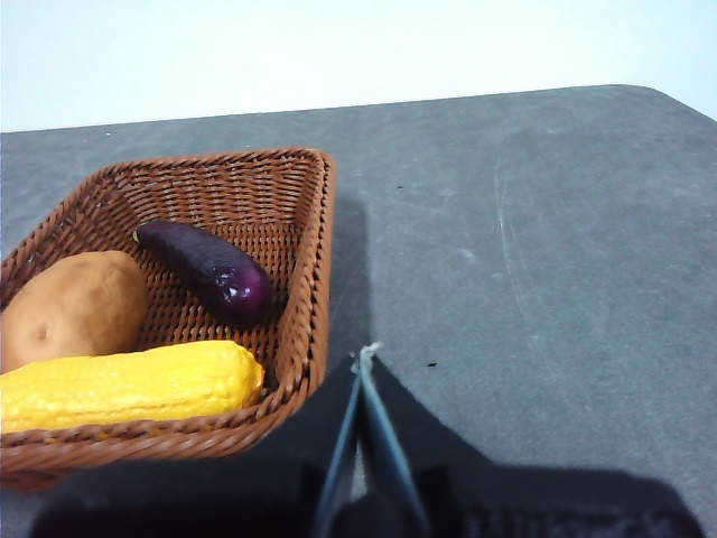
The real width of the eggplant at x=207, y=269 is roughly 3.8 cm.
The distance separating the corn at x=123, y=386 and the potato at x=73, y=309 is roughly 6.1 cm.
